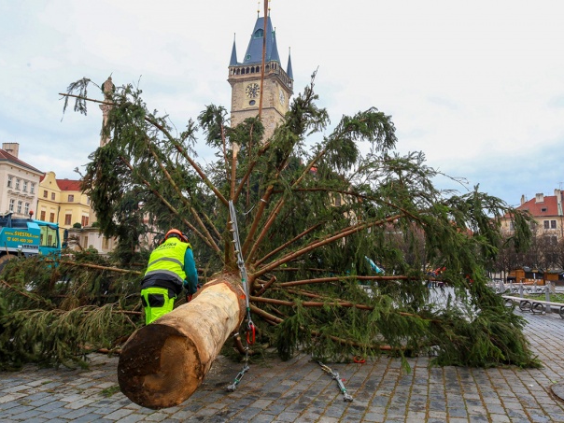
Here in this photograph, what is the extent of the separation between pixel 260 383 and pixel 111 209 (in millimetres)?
3956

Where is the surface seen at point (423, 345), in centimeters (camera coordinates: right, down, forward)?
(194, 184, 608)

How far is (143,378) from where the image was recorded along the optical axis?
9.06 ft

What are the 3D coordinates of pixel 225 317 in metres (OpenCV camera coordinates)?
(-0.50, 0.94, 3.95)

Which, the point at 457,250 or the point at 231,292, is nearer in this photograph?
the point at 231,292

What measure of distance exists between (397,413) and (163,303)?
8.03 ft

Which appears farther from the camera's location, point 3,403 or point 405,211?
point 405,211

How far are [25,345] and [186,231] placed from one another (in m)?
3.27

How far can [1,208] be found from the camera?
164 ft

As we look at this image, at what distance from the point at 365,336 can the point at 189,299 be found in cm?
212

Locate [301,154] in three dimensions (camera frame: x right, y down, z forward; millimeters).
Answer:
(287, -854, 6637)

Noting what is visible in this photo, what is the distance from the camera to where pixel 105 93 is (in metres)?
6.41

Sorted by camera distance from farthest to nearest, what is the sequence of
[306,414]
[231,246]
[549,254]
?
[549,254]
[231,246]
[306,414]

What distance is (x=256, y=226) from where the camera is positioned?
19.6 feet

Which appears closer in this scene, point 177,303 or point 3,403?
point 3,403

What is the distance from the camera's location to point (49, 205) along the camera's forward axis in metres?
62.4

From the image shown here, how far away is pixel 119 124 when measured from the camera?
658 centimetres

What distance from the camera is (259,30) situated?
75.0 meters

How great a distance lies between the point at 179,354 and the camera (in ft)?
9.24

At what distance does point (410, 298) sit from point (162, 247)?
12.3ft

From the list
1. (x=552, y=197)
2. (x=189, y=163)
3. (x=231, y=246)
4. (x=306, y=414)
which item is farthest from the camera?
(x=552, y=197)

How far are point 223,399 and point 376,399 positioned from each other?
1566mm

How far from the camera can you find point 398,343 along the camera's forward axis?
226 inches
